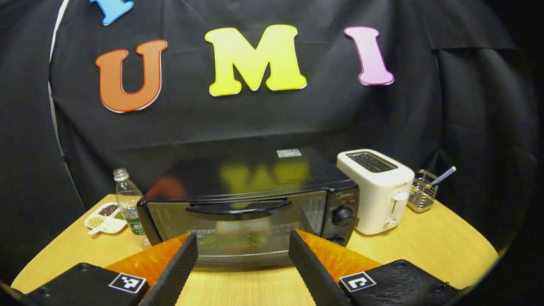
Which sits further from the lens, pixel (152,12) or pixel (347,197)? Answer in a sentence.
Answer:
That's pixel (152,12).
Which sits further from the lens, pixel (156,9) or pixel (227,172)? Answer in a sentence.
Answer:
That's pixel (156,9).
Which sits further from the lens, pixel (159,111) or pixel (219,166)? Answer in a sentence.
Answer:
That's pixel (159,111).
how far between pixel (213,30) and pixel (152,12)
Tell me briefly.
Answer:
Around 11.8 inches.
